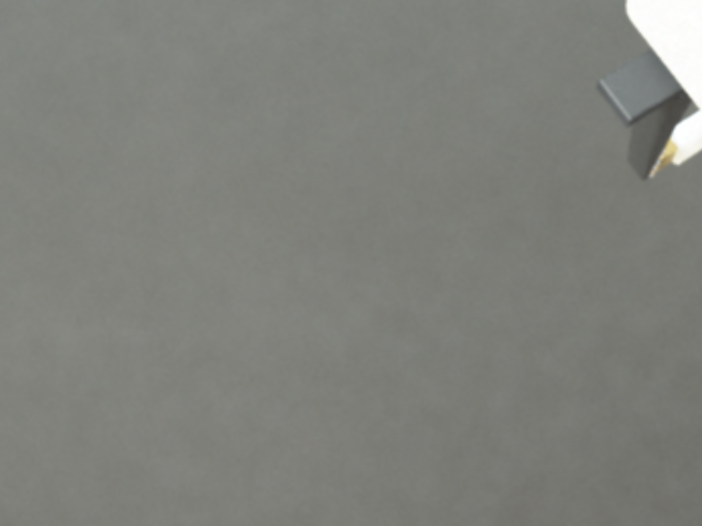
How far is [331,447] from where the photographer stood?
0.776m

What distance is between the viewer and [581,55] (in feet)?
2.110

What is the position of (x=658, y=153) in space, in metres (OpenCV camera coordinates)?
(0.100, -0.036, 0.534)

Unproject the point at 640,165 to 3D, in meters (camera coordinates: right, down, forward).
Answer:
(0.097, -0.033, 0.550)

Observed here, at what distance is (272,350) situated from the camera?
750 millimetres

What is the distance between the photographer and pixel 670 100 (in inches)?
18.89

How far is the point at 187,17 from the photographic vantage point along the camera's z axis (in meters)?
0.663

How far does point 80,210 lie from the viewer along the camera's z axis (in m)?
0.724

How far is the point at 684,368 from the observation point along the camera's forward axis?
71.7 centimetres

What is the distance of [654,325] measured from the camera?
70.8 centimetres

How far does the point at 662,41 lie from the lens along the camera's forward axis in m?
0.469

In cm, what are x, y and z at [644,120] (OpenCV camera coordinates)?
(9.2, -4.4, 51.4)
